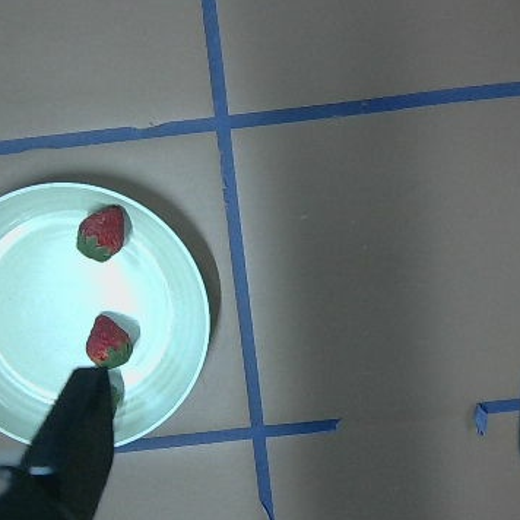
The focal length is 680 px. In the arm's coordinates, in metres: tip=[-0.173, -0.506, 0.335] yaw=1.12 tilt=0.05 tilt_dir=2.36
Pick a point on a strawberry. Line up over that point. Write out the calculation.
Strawberry: at (100, 238)
Where the gripper would land: (284, 200)
Offset right in the picture: about -0.124 m
Offset up in the picture: about -0.020 m
Picture right, in the arm's axes = (cos(yaw), sin(yaw)) = (cos(1.12), sin(1.12)) = (0.436, 0.900)
Picture up, in the arm's axes = (-sin(yaw), cos(yaw)) = (-0.900, 0.436)
Move = offset right * picture right + offset up * picture up = -0.124 * (0.436, 0.900) + (-0.020) * (-0.900, 0.436) = (-0.036, -0.120) m
Target = tip + move = (-0.173, -0.506) + (-0.036, -0.120) = (-0.209, -0.626) m
Length of the move = sqrt((-0.036)^2 + (-0.120)^2) = 0.125 m
Already lined up (within 0.02 m)? 0.125 >= 0.02, so no
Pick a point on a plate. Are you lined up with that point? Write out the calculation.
Plate: at (18, 300)
Where the gripper would land: (284, 200)
Offset right in the picture: about -0.194 m
Offset up in the picture: about -0.070 m
Picture right, in the arm's axes = (cos(yaw), sin(yaw)) = (cos(1.12), sin(1.12)) = (0.436, 0.900)
Picture up, in the arm's axes = (-sin(yaw), cos(yaw)) = (-0.900, 0.436)
Move = offset right * picture right + offset up * picture up = -0.194 * (0.436, 0.900) + (-0.070) * (-0.900, 0.436) = (-0.022, -0.205) m
Target = tip + move = (-0.173, -0.506) + (-0.022, -0.205) = (-0.195, -0.711) m
Length of the move = sqrt((-0.022)^2 + (-0.205)^2) = 0.206 m
Lined up (within 0.02 m)? 0.206 >= 0.02, so no
